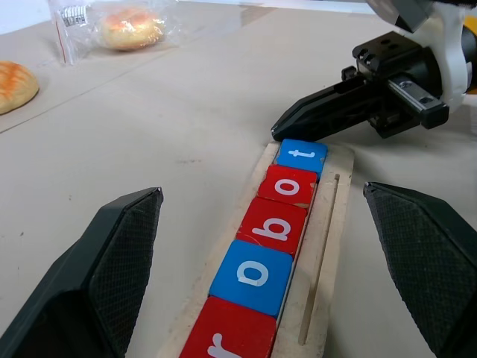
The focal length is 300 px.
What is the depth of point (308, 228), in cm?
14.1
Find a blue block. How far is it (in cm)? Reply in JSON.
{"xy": [257, 291], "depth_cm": 11.4}
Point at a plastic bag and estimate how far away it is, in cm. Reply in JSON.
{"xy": [127, 25], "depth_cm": 34.0}
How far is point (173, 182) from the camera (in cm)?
17.9
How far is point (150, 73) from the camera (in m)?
0.315
